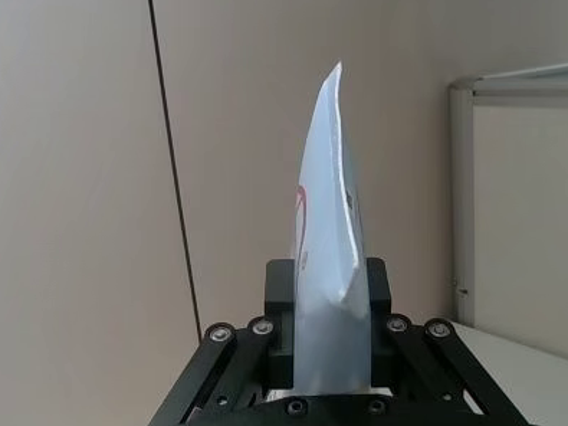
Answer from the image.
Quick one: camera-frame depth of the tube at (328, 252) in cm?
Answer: about 14.7cm
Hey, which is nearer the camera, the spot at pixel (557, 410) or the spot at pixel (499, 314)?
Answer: the spot at pixel (557, 410)
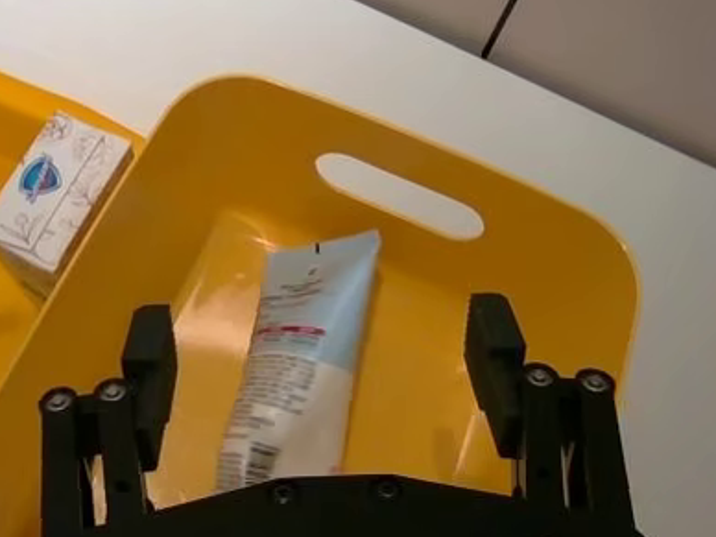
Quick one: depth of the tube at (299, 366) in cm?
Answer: about 33.2cm
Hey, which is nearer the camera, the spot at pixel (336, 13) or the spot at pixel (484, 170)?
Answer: the spot at pixel (484, 170)
